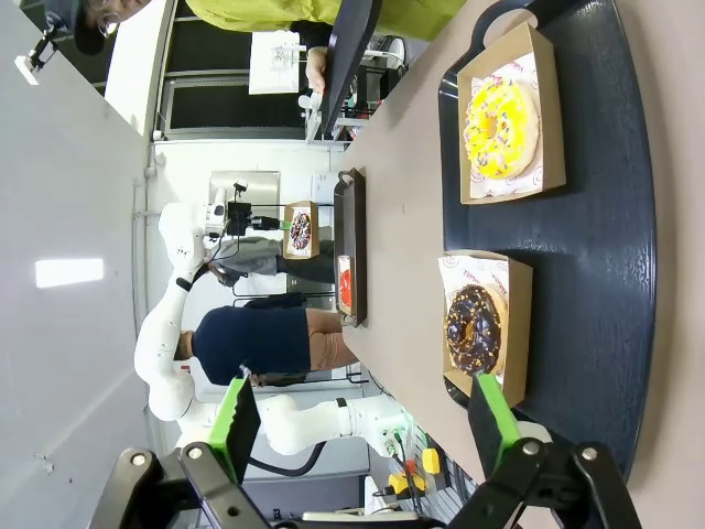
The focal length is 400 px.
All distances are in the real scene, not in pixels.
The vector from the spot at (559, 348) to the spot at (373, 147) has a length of 66 centimetres.
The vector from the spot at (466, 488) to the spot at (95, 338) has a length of 304 centimetres.
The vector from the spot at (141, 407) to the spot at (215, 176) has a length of 259 centimetres.
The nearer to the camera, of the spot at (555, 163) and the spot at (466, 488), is the spot at (555, 163).
